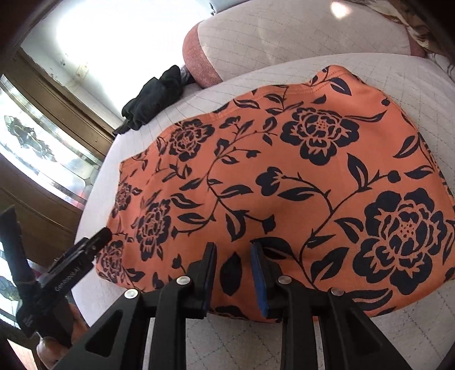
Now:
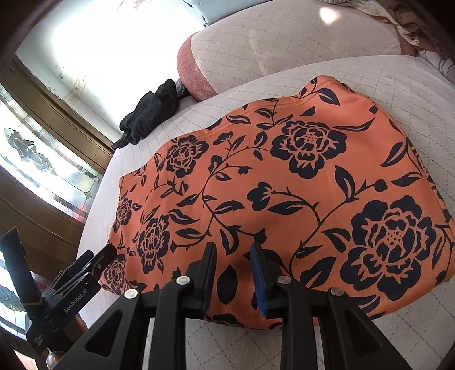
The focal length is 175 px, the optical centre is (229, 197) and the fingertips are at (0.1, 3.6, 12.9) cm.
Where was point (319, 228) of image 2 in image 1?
[331, 216]
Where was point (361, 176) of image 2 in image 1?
[375, 166]
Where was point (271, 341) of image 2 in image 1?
[276, 335]
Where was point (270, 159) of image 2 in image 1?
[280, 144]
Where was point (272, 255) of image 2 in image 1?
[282, 243]
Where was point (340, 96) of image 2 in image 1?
[352, 87]
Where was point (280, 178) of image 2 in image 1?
[291, 163]
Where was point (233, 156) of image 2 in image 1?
[241, 140]
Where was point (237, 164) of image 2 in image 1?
[245, 148]
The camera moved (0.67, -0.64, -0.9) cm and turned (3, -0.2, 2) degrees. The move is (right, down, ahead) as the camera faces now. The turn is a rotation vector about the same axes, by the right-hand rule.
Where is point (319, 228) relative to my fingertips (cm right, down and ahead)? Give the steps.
Same point in image 1: (331, 216)
Lens distortion: too large to triangulate
Depth by eye ~ 11.6 cm
Right of the camera ~ 6.7 cm
Down from the camera ~ 2.3 cm
Offset = (right, down, depth) - fingertips = (6.7, 2.3, 11.6) - (0.1, 3.6, 12.9) = (6.6, -1.3, -1.3) cm
Would the fingertips close on that exact spot? no
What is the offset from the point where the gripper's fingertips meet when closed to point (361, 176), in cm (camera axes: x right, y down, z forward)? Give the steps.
Same point in image 1: (375, 166)
Lens distortion: too large to triangulate
Depth by eye ~ 11.1 cm
Right of the camera ~ 10.7 cm
Down from the camera ~ -1.7 cm
Offset = (right, down, depth) - fingertips = (10.7, -1.7, 11.1) - (0.1, 3.6, 12.9) = (10.6, -5.3, -1.8) cm
Would the fingertips close on that exact spot? no
